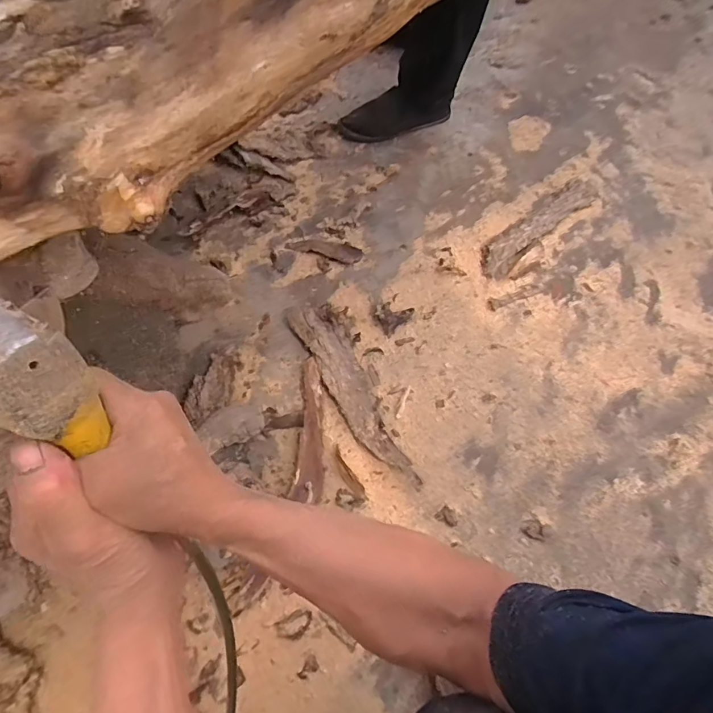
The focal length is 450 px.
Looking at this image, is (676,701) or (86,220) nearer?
(676,701)

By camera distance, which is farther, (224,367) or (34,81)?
(224,367)

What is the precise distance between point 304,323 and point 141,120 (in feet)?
1.838

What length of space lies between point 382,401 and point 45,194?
1.955 feet

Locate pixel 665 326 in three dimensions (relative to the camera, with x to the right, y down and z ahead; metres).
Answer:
(0.605, -0.058, 0.875)

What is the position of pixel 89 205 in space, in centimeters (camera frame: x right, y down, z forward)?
(-16.3, -9.2, 27.3)

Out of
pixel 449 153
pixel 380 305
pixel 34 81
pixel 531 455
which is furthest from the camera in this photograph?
pixel 449 153

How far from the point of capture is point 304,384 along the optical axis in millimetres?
795

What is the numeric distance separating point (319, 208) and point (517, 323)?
19.33 inches

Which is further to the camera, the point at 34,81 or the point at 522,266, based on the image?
the point at 522,266

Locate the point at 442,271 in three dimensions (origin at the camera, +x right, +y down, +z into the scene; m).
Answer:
(0.174, -0.172, 0.901)

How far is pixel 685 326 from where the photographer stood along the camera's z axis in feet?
2.852

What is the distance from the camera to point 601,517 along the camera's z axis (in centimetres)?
69.7

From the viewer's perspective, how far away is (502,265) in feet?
2.969

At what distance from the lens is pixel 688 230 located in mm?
986

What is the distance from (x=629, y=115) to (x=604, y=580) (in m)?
1.121

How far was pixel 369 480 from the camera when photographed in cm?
73.1

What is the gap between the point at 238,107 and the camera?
27.8 cm

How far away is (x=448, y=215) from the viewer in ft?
3.173

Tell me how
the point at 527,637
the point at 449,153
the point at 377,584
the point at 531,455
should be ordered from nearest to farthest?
1. the point at 527,637
2. the point at 377,584
3. the point at 531,455
4. the point at 449,153

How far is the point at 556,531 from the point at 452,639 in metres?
0.442

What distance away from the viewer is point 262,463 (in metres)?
0.745

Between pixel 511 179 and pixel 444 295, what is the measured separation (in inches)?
15.48
